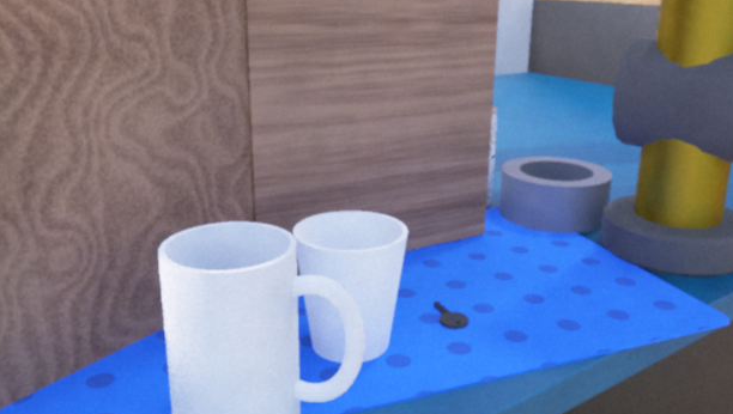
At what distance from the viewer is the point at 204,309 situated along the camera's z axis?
338 millimetres

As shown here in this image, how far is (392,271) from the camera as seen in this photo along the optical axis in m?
0.443

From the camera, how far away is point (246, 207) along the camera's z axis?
0.547m

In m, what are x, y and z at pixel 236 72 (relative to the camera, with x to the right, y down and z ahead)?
(-0.094, -0.098, 0.510)

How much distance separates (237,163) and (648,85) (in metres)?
0.343

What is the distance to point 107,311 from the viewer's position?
46.0cm

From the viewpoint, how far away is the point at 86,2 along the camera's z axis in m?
0.404

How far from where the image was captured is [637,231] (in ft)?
1.961

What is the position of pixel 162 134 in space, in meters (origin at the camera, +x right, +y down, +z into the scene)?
(-0.135, -0.048, 0.467)

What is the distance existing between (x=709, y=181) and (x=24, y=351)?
52.8cm

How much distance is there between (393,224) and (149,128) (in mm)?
172

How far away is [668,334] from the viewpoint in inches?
19.50

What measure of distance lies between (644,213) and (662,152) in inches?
2.35

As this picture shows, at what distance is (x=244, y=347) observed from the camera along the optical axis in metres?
0.346
